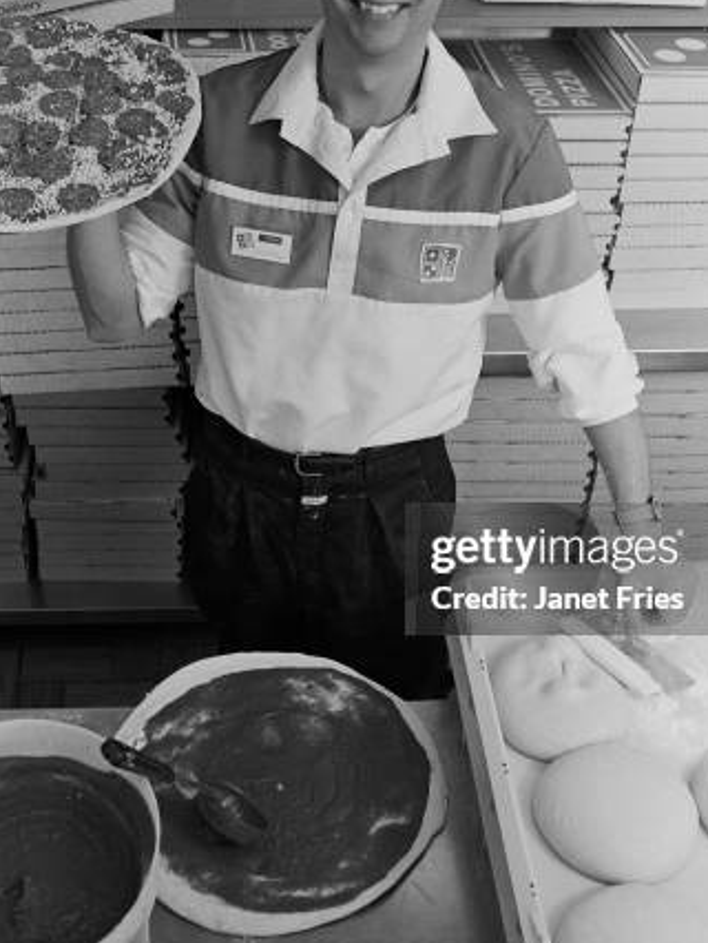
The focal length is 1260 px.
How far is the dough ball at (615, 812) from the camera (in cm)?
126.3
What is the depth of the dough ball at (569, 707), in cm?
136.9
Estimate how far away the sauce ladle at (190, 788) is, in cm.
128.0
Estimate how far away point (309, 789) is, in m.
1.299
